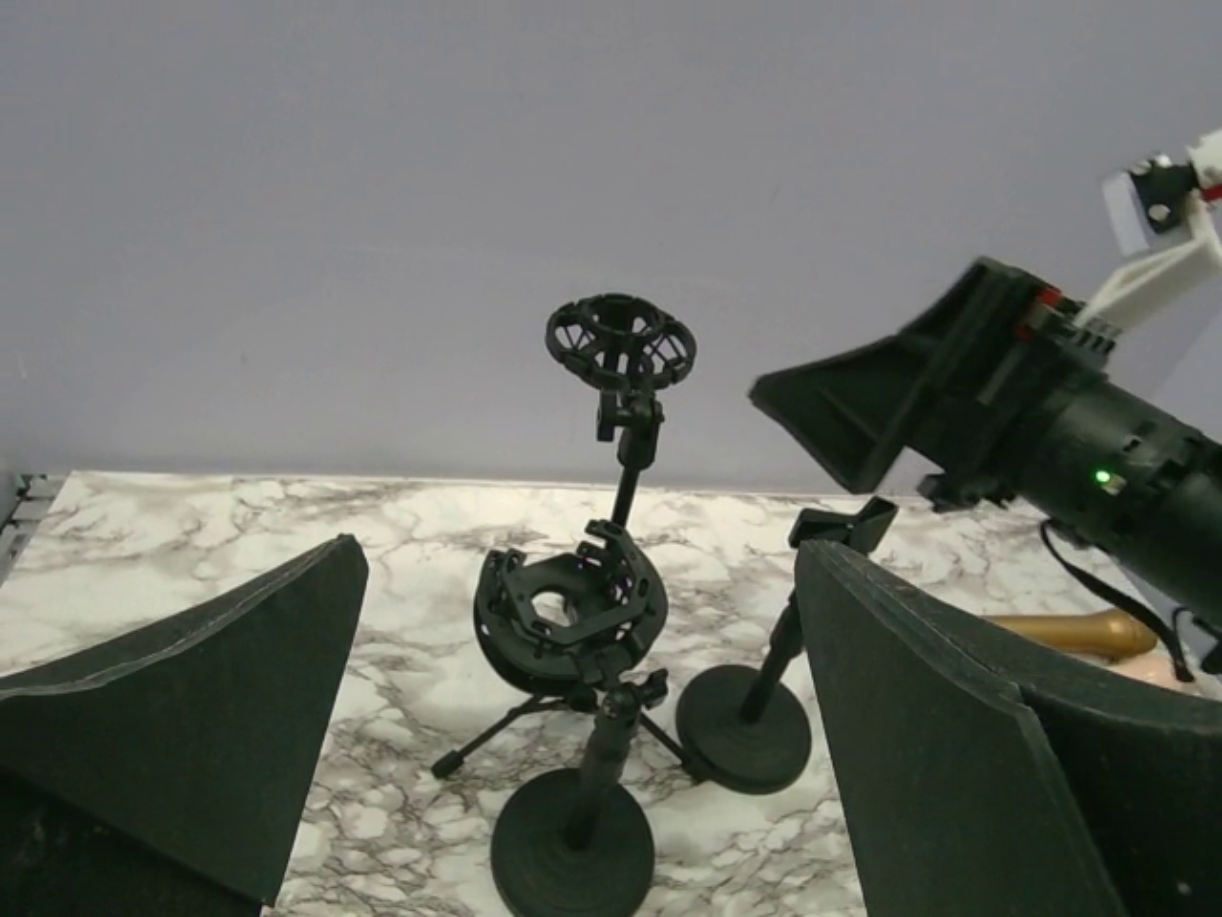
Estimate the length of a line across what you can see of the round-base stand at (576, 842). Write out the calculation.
Real size ≈ 10.7 cm
Edge pixels: (491, 842), (652, 842)
Size in the image = 652 − 491 = 161 px
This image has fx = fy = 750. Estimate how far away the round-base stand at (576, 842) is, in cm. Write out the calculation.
Depth = focal length × real size ÷ size in the image = 750 × 10.7 ÷ 161 = 49.8 cm
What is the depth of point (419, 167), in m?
0.578
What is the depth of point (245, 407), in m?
0.684
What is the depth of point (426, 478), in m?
0.764
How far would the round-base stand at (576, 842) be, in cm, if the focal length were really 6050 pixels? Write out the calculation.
Depth = focal length × real size ÷ size in the image = 6050 × 10.7 ÷ 161 = 402.1 cm
